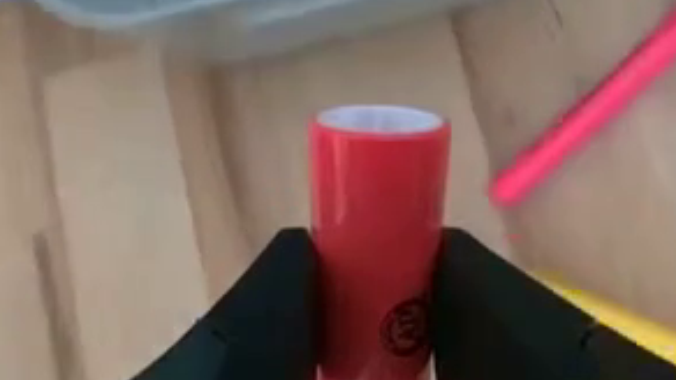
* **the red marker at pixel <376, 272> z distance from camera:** 92 mm
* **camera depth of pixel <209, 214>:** 234 mm
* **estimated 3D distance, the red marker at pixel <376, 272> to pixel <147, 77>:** 167 mm
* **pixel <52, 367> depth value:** 237 mm
